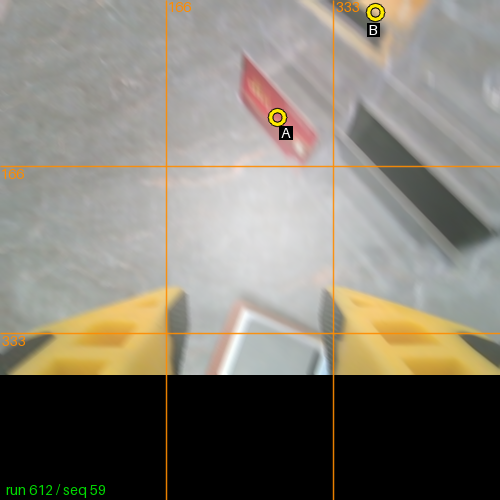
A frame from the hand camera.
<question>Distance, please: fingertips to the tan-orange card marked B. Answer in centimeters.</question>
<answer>15.4</answer>
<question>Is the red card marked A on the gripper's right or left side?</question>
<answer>right</answer>
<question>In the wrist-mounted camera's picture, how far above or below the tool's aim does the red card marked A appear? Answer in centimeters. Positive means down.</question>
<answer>-1.7</answer>
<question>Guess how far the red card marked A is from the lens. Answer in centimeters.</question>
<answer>23.0</answer>
